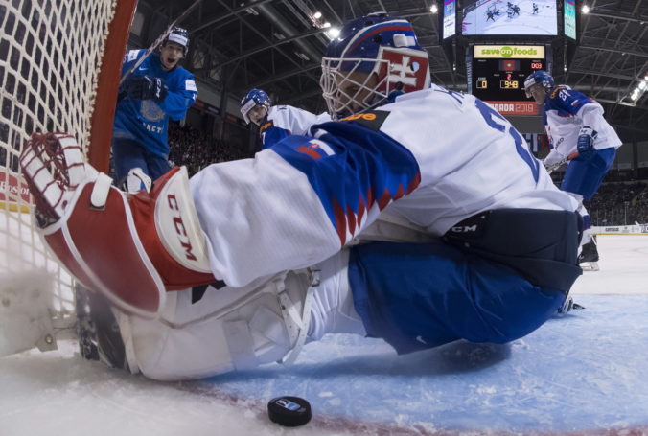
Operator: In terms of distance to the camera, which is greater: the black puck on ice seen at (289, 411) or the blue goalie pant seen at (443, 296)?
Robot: the blue goalie pant
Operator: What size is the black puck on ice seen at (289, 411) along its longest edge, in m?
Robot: 0.073 m
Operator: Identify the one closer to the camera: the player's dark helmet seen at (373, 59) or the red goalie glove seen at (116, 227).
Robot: the red goalie glove
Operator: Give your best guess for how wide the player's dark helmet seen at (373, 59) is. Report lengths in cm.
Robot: 27.7 cm
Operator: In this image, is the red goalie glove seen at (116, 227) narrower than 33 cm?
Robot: yes
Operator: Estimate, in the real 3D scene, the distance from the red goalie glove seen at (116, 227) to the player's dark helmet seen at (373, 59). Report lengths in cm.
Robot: 79.3 cm
